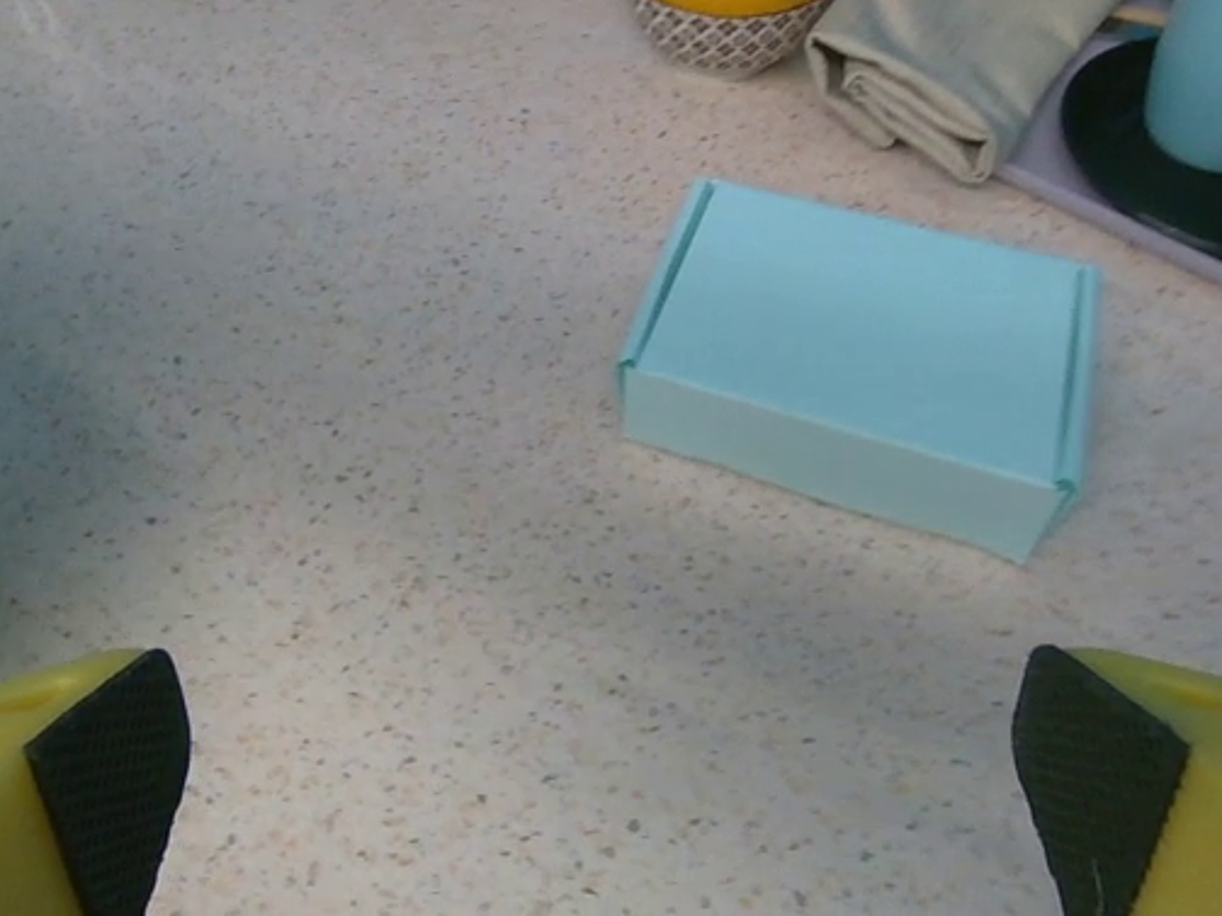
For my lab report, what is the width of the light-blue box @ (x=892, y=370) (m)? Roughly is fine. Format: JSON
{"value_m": 0.11}
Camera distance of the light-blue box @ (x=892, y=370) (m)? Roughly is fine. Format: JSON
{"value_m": 0.33}
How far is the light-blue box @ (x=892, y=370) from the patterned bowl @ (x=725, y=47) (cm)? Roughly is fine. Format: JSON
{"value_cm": 19}
